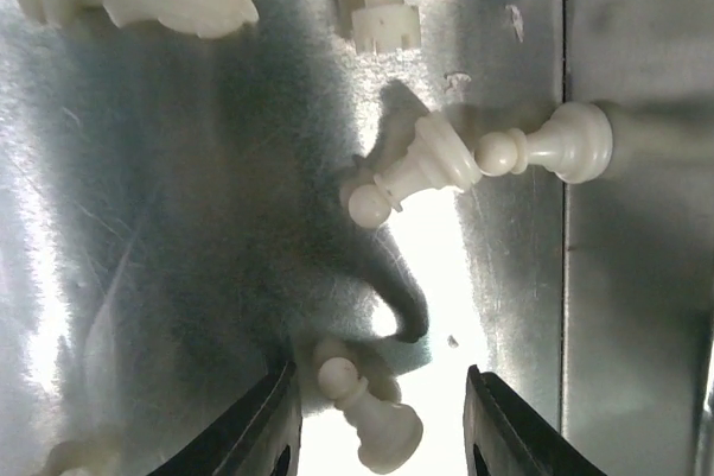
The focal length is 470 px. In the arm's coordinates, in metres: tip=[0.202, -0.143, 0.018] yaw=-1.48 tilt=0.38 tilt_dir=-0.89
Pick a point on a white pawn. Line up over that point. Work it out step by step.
White pawn: pixel (388, 427)
Going straight down, the gripper lands at: (373, 376)
Gap right in the picture: about 0.002 m
Gap up in the picture: about -0.011 m
Picture right, in the arm's axes = (cos(yaw), sin(yaw)) = (cos(-1.48), sin(-1.48)) = (0.091, -0.996)
Picture up, in the arm's axes = (-sin(yaw), cos(yaw)) = (0.996, 0.091)
Move = gap right * picture right + gap up * picture up = 0.002 * (0.091, -0.996) + (-0.011) * (0.996, 0.091) = (-0.011, -0.003) m
Goal = tip + move = (0.202, -0.143) + (-0.011, -0.003) = (0.191, -0.146) m
Length of the move = sqrt((-0.011)^2 + (-0.003)^2) = 0.011 m
Lined up before moving (within 0.02 m)? 0.011 < 0.02, so yes
